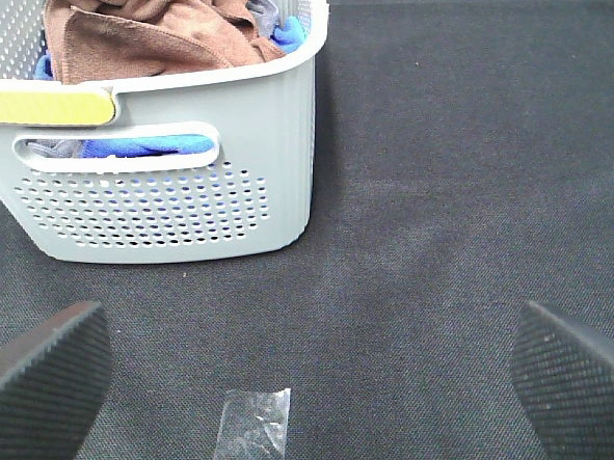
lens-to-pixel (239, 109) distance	29.6 cm
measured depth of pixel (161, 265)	43.0 cm
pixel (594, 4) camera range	65.4 cm
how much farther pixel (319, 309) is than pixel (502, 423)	5.3 cm
